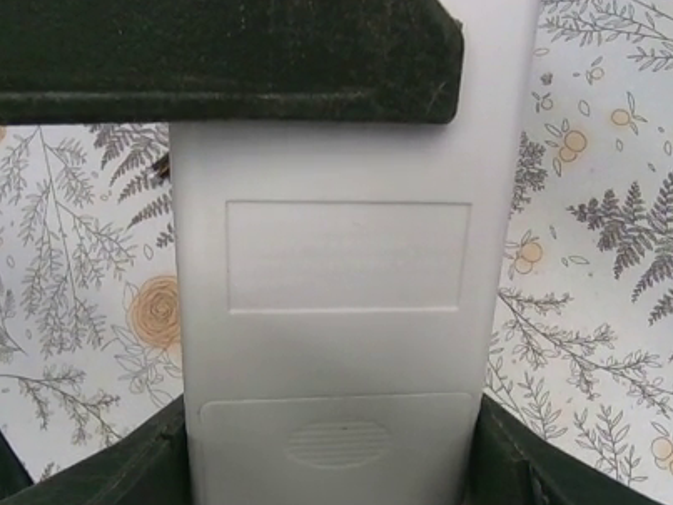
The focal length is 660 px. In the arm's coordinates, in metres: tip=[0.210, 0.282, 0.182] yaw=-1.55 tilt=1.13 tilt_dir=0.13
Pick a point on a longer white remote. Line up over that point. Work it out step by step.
Longer white remote: at (338, 246)
Where the gripper would land: (335, 404)
Offset right in the picture: about 0.014 m
Offset up in the picture: about 0.019 m
Picture right, in the arm's axes = (cos(yaw), sin(yaw)) = (cos(-1.55), sin(-1.55)) = (0.021, -1.000)
Picture up, in the arm's axes = (-sin(yaw), cos(yaw)) = (1.000, 0.021)
Move = offset right * picture right + offset up * picture up = 0.014 * (0.021, -1.000) + 0.019 * (1.000, 0.021) = (0.019, -0.014) m
Target = tip + move = (0.210, 0.282) + (0.019, -0.014) = (0.229, 0.268) m
Distance to move = sqrt(0.019^2 + (-0.014)^2) = 0.024 m
Lined up already (within 0.02 m)? 0.024 >= 0.02, so no
